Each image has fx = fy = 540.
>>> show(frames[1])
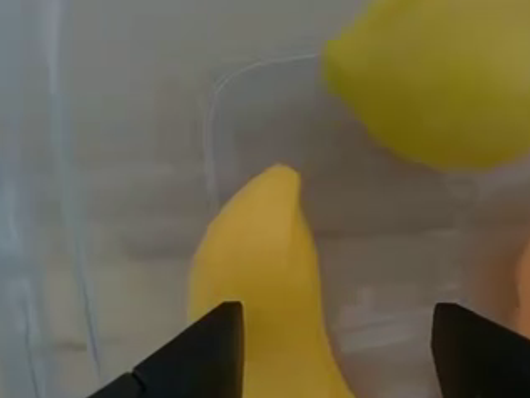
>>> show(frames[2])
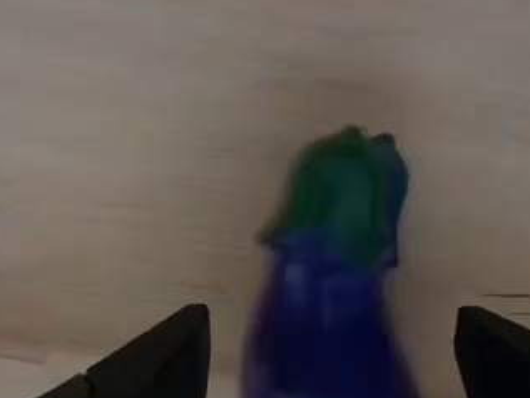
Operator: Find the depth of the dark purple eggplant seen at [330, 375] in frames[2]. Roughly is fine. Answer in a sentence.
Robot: It's about 10 cm away.
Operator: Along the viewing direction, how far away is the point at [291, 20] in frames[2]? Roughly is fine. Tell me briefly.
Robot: 12 cm.
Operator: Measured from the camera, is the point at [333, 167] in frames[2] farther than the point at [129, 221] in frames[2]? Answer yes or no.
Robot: No.
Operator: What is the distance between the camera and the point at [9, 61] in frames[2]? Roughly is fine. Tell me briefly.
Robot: Maybe 13 cm.
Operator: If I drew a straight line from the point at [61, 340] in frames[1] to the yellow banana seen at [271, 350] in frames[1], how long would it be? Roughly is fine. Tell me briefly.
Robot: approx 6 cm
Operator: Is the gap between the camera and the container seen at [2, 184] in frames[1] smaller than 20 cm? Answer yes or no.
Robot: Yes.
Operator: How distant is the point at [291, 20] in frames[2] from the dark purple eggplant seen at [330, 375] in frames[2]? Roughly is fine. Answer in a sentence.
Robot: They're about 7 cm apart.
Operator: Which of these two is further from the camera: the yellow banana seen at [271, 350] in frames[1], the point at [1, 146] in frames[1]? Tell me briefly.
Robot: Looks like the point at [1, 146] in frames[1].
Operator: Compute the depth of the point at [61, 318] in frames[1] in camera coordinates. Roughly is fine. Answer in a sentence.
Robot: Its depth is about 14 cm.
